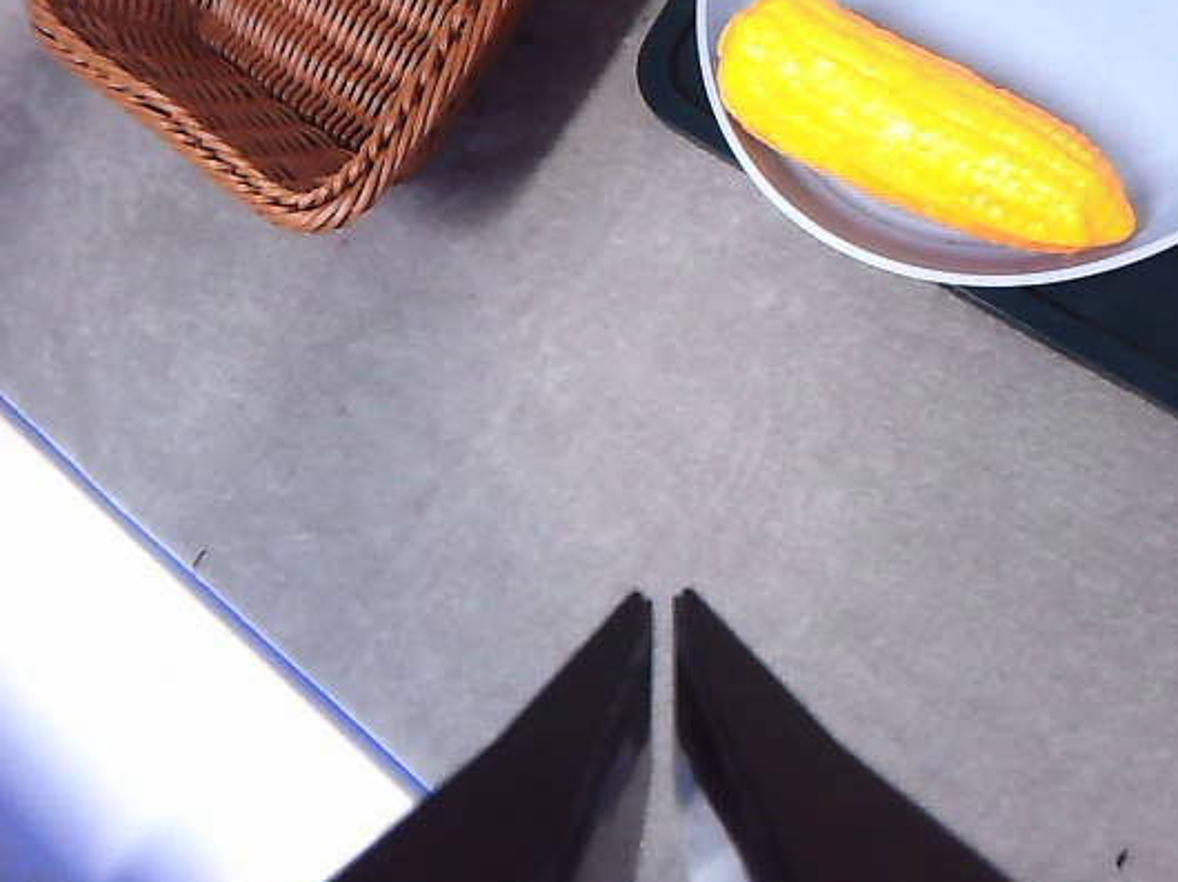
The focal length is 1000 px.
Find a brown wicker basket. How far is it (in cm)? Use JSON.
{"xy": [301, 49], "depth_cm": 41.5}
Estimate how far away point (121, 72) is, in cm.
36.6
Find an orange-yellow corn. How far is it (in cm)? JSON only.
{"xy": [850, 98], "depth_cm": 30.6}
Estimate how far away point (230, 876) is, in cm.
38.1
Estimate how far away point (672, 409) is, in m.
0.35
